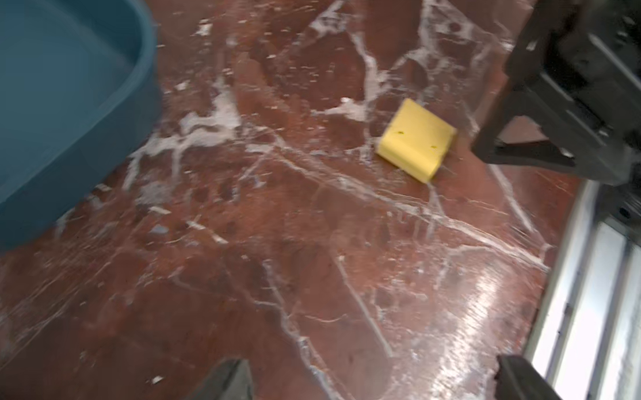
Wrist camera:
At what distance from the camera does the point at column 47, row 3 appear? Use a full sentence. The z-distance from the camera to the point at column 47, row 3 is 29.0 cm.
What's the distance to the point at column 20, row 150 from the camera position? Use a full sentence. From the lens, the point at column 20, row 150 is about 25.9 cm away.
The point at column 20, row 150 to the point at column 29, row 209, how far? Use a full sentence. The 3D distance between the point at column 20, row 150 and the point at column 29, row 209 comes to 6.9 cm.
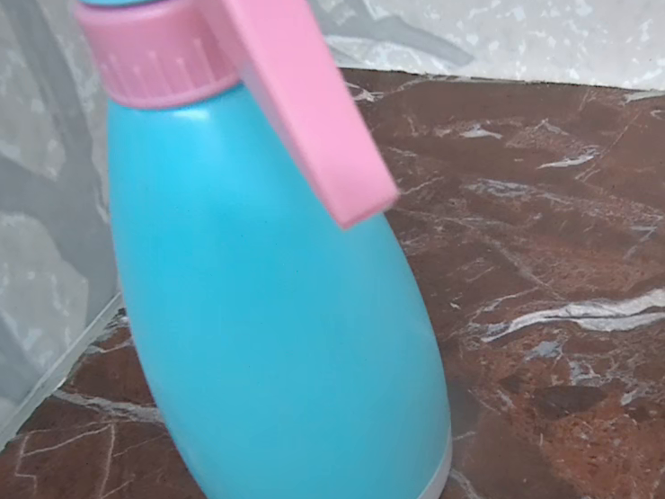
At what distance from the camera does the point at column 125, row 151 appear? Use a full sentence. The z-distance from the camera to the point at column 125, row 151 is 13.6 cm.
What's the distance to the point at column 206, row 76 from the camera position? Use a full sentence. From the lens, the point at column 206, row 76 is about 12.4 cm away.
The point at column 92, row 305 to the point at column 22, row 445, how far? Use a full sentence. The 3D distance between the point at column 92, row 305 and the point at column 22, row 445 comes to 13.4 cm.
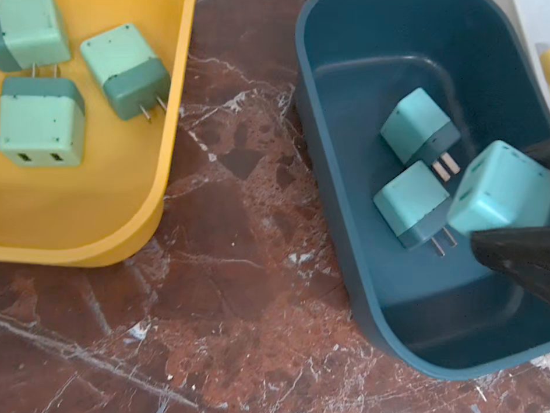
At what distance from the camera does the point at column 240, row 116 appear? Use a full sentence. The z-distance from the camera to the point at column 240, row 116 is 30.3 cm.
What's the distance to the point at column 129, row 136 from the camera position? Use a full sentence. From the lens, the point at column 129, row 136 is about 28.0 cm away.
The point at column 201, row 399 to the point at column 129, row 136, how far? Use a full sentence. The 3D distance between the point at column 201, row 399 and the point at column 129, row 136 comes to 17.1 cm.
